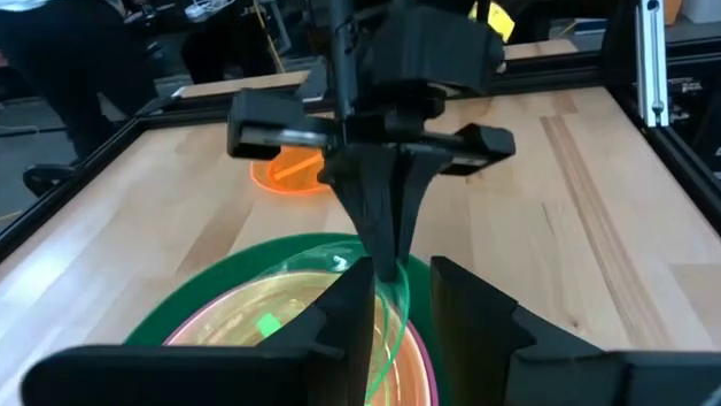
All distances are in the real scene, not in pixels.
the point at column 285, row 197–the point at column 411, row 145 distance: 23.8 cm.
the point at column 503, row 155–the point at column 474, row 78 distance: 8.4 cm.
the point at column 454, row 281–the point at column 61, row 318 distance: 41.9 cm.
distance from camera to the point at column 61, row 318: 35.5 cm.
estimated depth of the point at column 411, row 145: 22.8 cm.
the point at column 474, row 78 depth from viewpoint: 18.2 cm.
